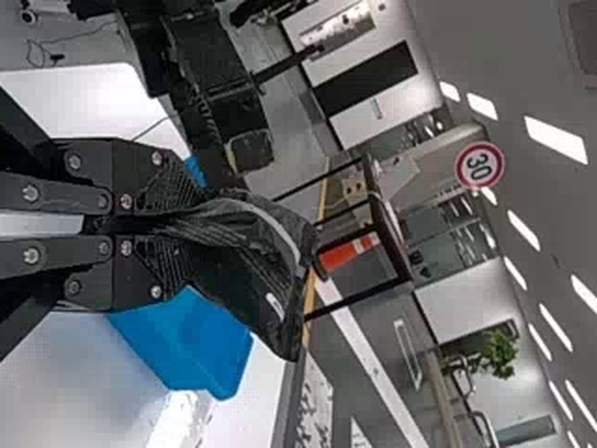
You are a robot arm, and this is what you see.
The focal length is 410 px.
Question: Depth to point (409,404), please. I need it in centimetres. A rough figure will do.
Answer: 481 centimetres

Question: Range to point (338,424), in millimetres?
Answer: 2778 millimetres

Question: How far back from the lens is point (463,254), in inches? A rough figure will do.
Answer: 303 inches

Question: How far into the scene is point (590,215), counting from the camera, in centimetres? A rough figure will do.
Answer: 366 centimetres

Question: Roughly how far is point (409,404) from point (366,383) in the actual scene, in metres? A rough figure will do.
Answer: 1.46 metres

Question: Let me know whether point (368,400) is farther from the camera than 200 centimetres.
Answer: Yes

